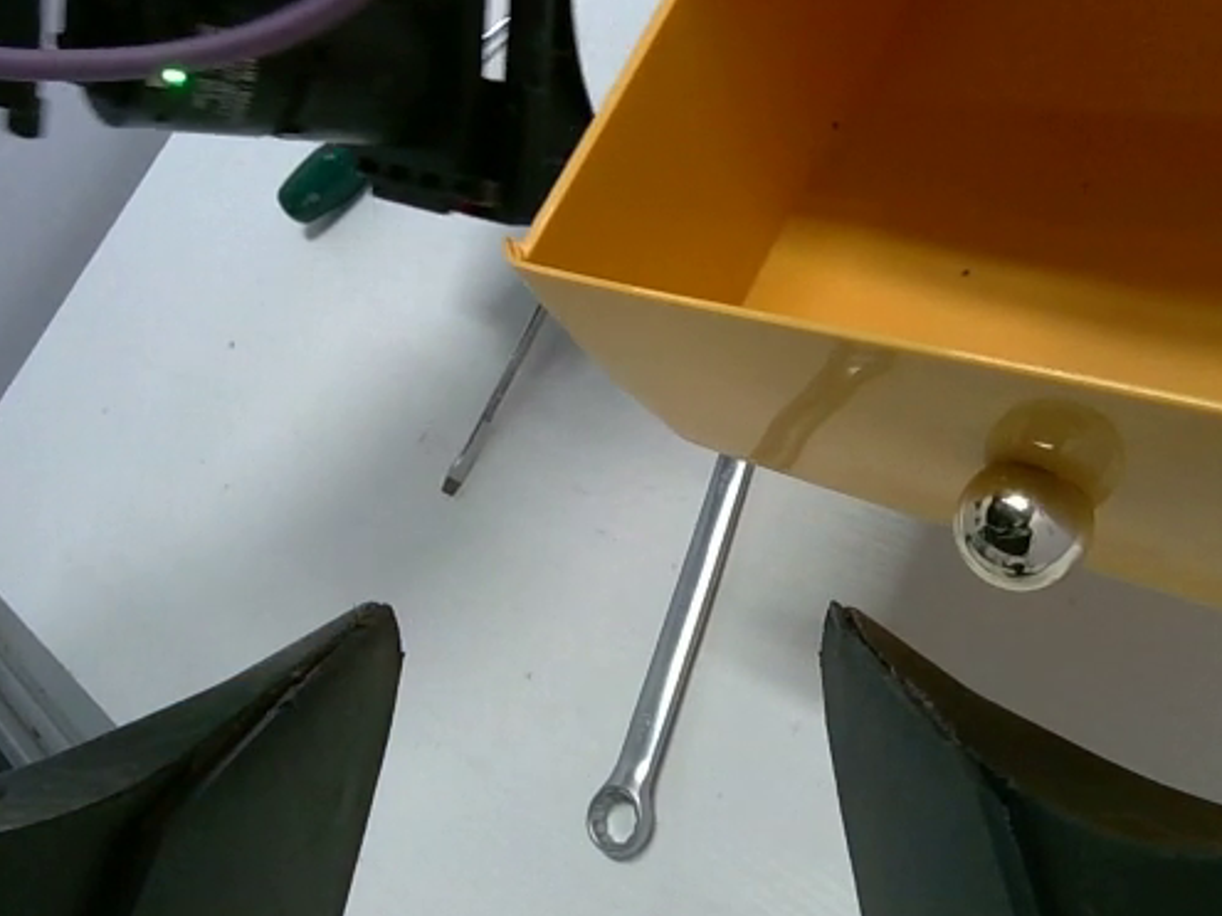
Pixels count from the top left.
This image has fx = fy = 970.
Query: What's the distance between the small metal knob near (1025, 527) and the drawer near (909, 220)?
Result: 11.5 cm.
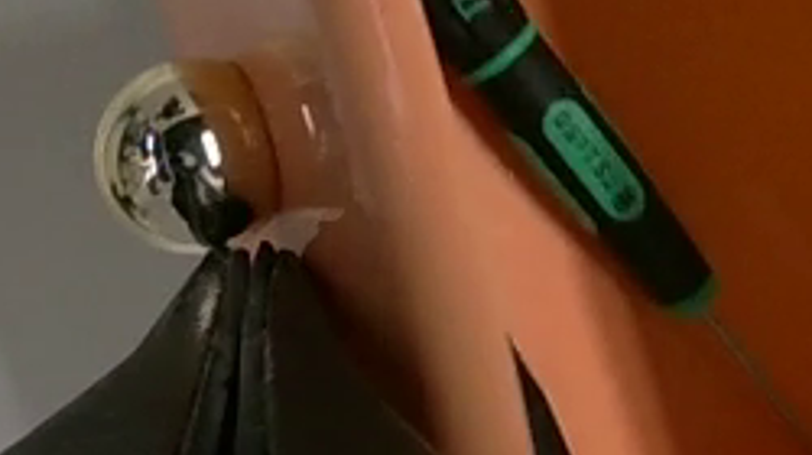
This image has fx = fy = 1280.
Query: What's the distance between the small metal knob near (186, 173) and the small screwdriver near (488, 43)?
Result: 6.8 cm.
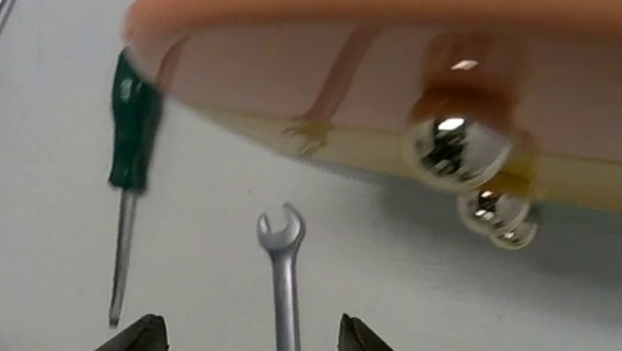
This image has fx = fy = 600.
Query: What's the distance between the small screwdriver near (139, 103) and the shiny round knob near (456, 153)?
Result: 32.6 cm.
